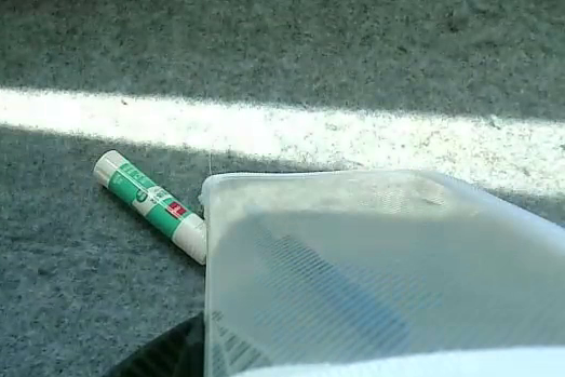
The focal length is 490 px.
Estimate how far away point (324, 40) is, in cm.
29.4
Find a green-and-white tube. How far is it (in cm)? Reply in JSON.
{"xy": [150, 204], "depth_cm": 26.1}
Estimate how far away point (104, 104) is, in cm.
29.3
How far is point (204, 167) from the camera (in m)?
0.283
